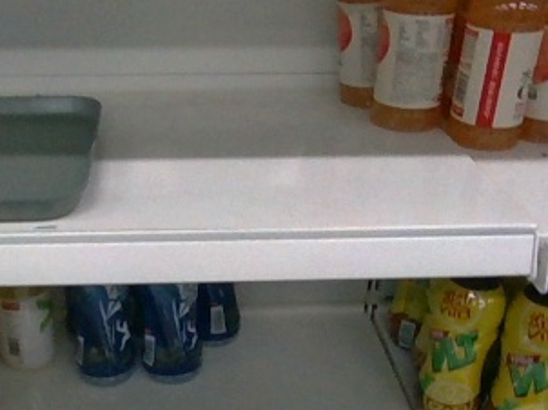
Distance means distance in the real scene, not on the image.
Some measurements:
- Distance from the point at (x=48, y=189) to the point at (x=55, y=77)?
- About 11.1 in
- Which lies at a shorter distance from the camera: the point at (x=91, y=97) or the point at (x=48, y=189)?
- The point at (x=48, y=189)
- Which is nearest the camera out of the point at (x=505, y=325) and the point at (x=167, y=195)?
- The point at (x=167, y=195)
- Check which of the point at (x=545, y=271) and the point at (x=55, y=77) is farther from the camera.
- The point at (x=55, y=77)
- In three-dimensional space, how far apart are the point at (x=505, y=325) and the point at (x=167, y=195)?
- About 14.0 in
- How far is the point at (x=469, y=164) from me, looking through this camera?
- About 25.2 in
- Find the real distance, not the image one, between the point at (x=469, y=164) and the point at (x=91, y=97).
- About 15.4 in
